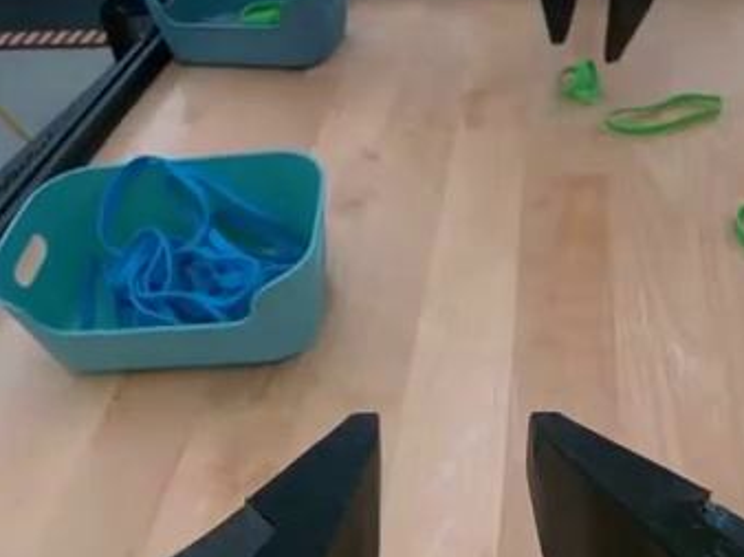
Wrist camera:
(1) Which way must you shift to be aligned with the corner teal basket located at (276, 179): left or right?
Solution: left
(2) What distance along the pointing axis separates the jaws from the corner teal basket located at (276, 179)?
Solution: 28.1 cm
